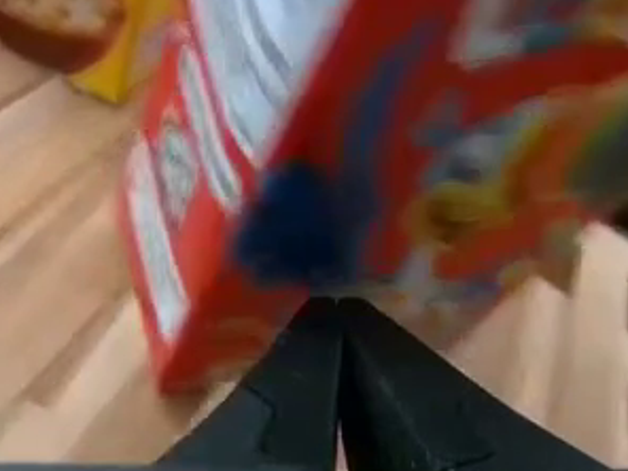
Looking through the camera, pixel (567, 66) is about 3.2 in away.
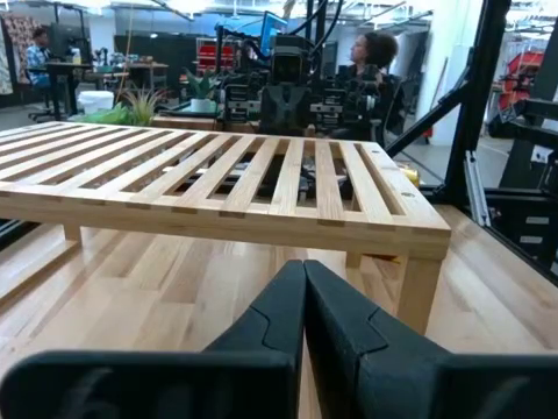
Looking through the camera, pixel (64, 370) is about 1.3 in away.
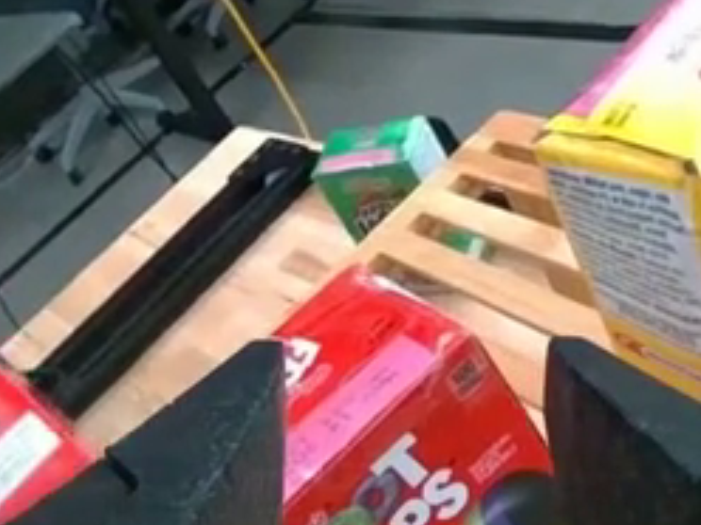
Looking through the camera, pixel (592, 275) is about 8.7 in away.
